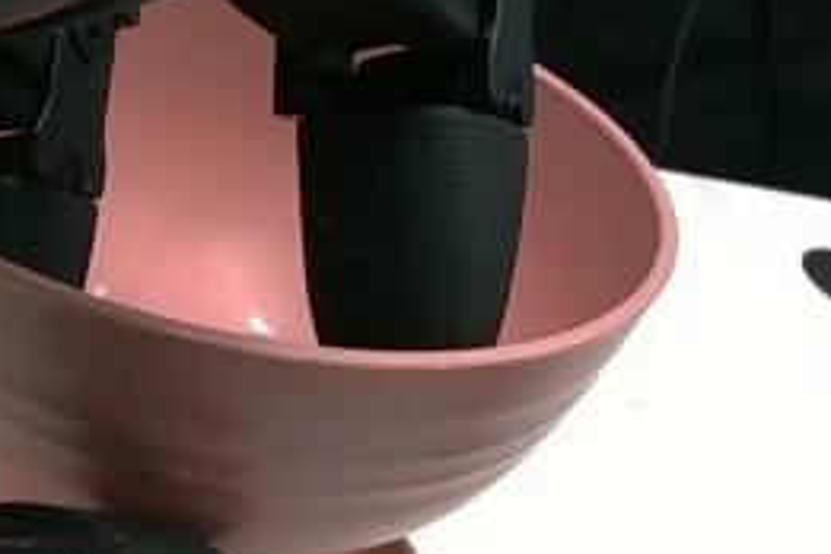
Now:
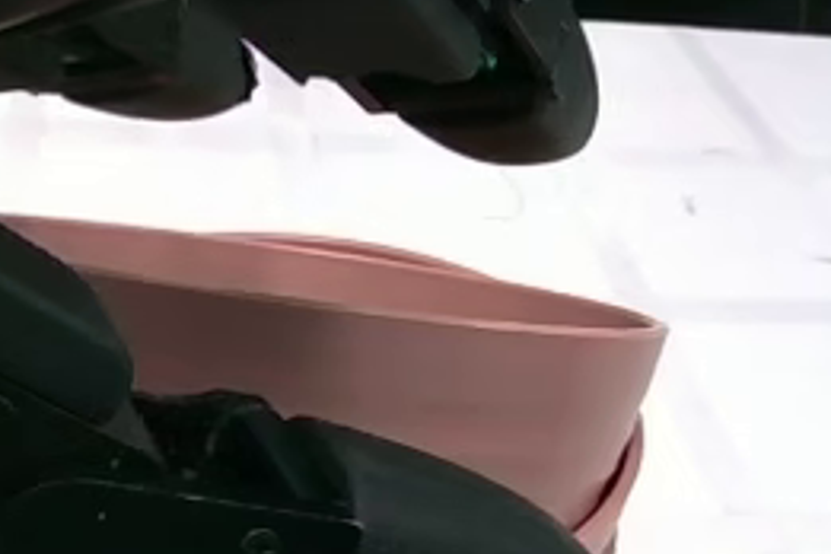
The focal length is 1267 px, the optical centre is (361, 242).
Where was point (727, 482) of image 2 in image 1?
out of view
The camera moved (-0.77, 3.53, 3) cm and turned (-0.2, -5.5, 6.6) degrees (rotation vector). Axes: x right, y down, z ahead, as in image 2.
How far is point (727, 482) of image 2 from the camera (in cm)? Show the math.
In image 1: out of view, so can't triangulate
Depth ~ 30.7 cm
